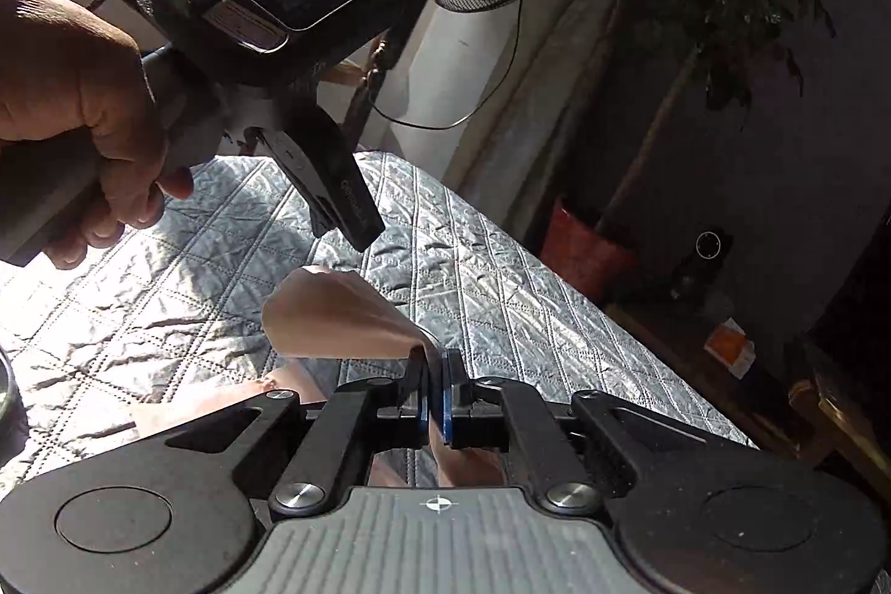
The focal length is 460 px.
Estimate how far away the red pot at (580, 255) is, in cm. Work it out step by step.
Physical size ≈ 19.7 cm
Edge pixels: (548, 230), (616, 279)
Size in the image = √((616 - 548)² + (279 - 230)²) = 84 px
Distance = focal length × physical size / size in the image = 460 × 19.7 / 84 = 107.9 cm
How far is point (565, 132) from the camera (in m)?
1.100
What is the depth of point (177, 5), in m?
0.123
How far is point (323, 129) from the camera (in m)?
0.184
